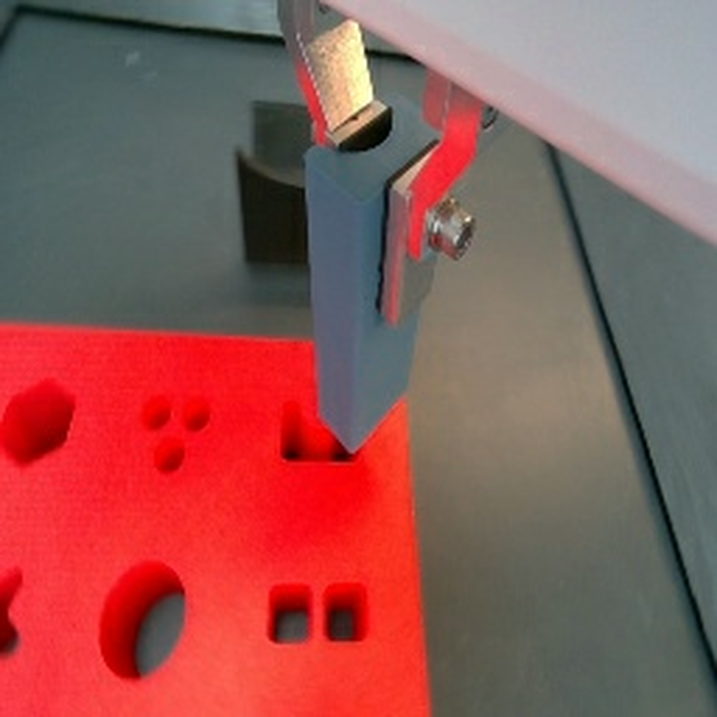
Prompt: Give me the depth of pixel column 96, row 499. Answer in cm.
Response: 20.4

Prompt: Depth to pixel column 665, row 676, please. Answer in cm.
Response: 24.6

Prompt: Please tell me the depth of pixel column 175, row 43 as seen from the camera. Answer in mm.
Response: 448

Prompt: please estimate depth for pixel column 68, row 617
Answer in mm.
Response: 183

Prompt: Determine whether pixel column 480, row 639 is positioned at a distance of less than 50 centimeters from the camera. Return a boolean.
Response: True

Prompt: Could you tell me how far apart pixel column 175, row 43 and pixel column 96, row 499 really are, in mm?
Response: 388

